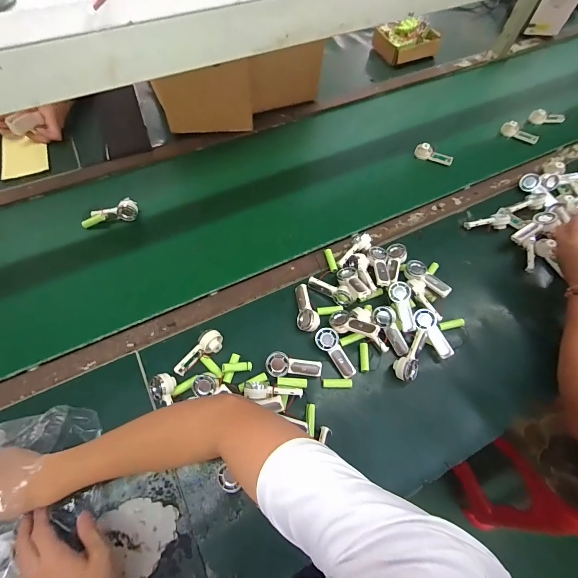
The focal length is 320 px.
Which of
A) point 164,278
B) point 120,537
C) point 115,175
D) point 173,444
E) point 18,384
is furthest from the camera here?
point 115,175

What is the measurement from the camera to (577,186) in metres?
0.739

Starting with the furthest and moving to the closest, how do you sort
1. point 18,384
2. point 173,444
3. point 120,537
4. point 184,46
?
1. point 18,384
2. point 120,537
3. point 173,444
4. point 184,46

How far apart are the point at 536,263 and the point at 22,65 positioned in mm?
846

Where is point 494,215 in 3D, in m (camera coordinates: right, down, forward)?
(0.455, -0.162, 0.704)

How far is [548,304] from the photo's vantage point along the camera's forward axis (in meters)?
0.608

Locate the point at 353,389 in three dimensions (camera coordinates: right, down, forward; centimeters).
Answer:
(11.1, 17.2, 54.6)

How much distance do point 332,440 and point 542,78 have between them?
1.374 m

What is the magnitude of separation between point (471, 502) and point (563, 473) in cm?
43.9

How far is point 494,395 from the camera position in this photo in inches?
20.65

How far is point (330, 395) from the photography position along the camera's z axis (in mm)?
540

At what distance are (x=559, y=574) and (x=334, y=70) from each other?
1642 millimetres

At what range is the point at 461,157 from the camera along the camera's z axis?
0.813 m

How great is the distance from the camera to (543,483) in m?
0.675

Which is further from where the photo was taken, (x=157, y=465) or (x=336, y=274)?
(x=336, y=274)

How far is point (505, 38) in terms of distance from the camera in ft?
3.258

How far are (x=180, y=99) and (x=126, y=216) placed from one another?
0.294m

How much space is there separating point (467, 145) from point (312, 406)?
2.539 feet

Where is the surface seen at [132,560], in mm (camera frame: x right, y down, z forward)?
(-209, 363, 425)

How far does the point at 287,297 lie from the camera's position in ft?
2.038

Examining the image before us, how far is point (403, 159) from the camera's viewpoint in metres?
0.824

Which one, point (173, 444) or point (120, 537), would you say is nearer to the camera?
point (173, 444)

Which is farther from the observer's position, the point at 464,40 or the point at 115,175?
the point at 464,40
